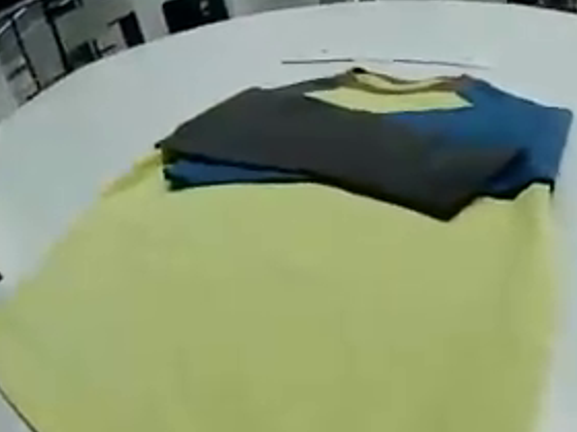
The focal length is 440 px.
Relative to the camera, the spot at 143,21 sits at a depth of 306.6 centimeters.
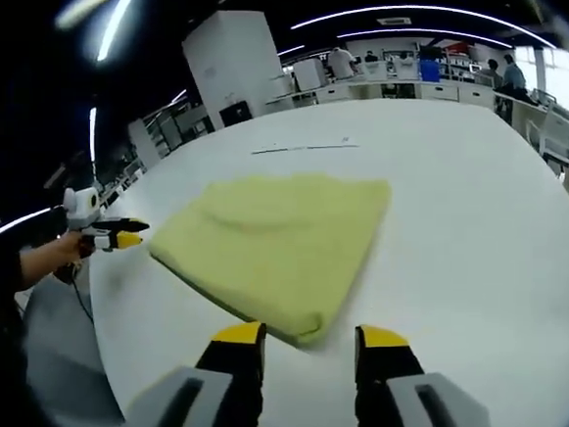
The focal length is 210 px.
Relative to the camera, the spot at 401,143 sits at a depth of 33.8 centimeters.
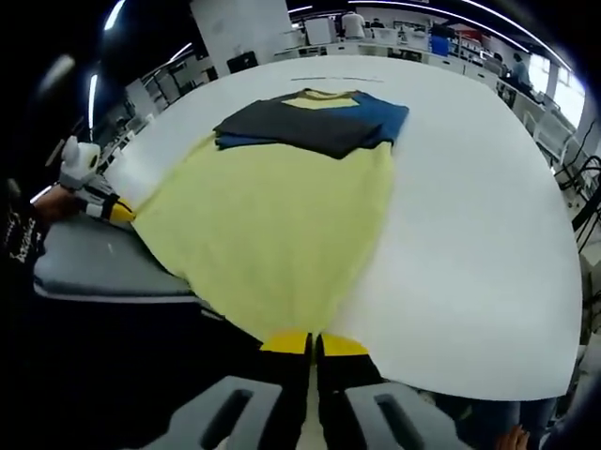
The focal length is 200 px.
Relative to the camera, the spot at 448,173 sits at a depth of 17.6 centimeters.
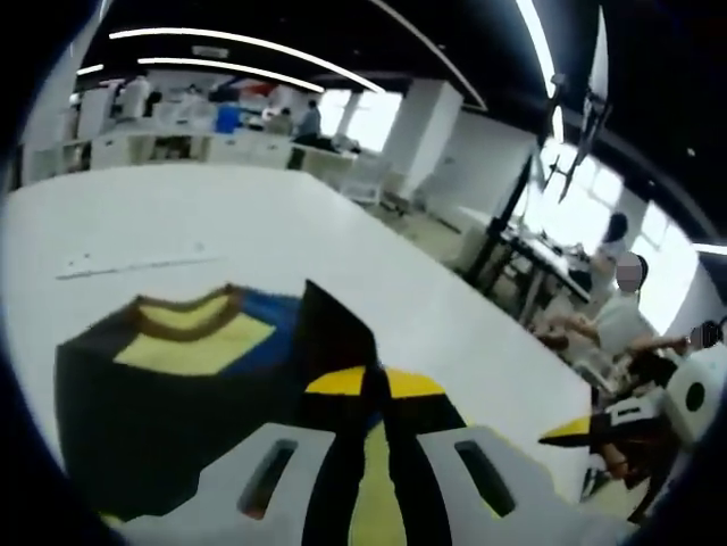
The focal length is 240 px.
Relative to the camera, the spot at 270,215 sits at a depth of 45.8 centimeters.
